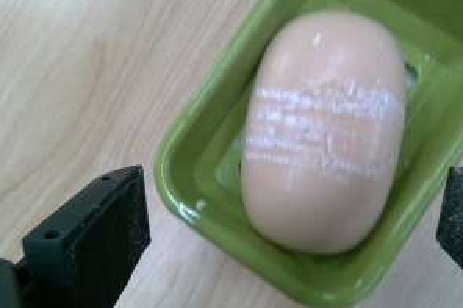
I need the green dish at (459, 28) at the peach-coloured oval soap bar. Do I move it left or right in the picture?

Left

Moving the green dish at (459, 28) toward the peach-coloured oval soap bar: up or down, as seen in the picture?

Down

I'm curious, is the peach-coloured oval soap bar narrower than 10 cm? (Y/N)

Y

